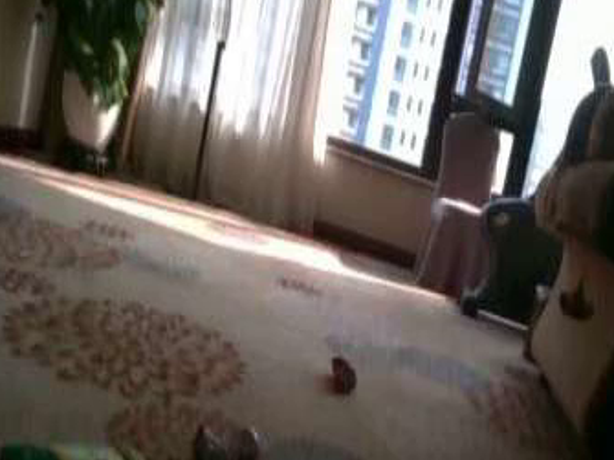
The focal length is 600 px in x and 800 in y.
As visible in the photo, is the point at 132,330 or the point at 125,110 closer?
the point at 132,330

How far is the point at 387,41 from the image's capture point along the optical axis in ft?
13.853

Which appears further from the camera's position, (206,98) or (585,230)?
(206,98)

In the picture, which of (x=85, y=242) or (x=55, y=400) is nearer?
(x=55, y=400)

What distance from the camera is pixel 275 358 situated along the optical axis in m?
1.717

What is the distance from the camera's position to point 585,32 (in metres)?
4.006

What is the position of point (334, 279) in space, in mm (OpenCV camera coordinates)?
(142, 183, 2948)

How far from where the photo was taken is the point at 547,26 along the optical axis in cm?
400.5

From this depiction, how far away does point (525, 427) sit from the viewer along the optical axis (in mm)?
1718

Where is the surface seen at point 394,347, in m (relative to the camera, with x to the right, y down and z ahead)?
(0.322, 0.320, 2.138)

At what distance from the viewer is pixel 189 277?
227.0 cm

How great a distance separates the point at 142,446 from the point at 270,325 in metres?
0.892

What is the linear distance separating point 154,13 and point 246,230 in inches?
44.20

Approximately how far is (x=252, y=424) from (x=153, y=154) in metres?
3.143

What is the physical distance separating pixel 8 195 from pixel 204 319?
3.997 ft

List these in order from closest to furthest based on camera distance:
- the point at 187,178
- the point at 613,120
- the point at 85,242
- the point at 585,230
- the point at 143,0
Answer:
the point at 585,230, the point at 613,120, the point at 85,242, the point at 143,0, the point at 187,178

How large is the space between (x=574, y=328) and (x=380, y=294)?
125.4cm

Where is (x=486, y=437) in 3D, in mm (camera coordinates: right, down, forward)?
(493, 427, 1561)

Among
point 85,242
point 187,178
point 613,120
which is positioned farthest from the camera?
point 187,178

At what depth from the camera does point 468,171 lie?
12.891 ft

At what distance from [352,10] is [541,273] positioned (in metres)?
1.967

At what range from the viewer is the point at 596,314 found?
1.600 m

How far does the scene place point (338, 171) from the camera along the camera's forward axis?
413.9 cm
